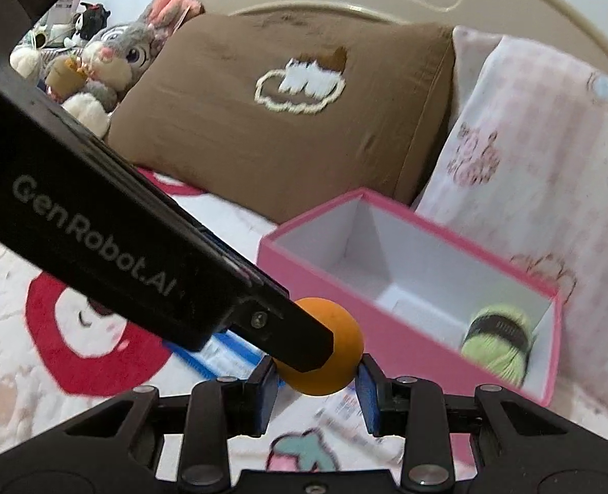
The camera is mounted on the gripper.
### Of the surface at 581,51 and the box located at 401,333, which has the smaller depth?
the box located at 401,333

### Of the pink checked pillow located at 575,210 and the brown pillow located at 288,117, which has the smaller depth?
the pink checked pillow

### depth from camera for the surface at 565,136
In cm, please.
35.4 cm

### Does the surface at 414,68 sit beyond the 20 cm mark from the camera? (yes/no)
yes

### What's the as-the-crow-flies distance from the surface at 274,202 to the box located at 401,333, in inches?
13.5 in

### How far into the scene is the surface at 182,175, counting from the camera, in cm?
66.0 cm

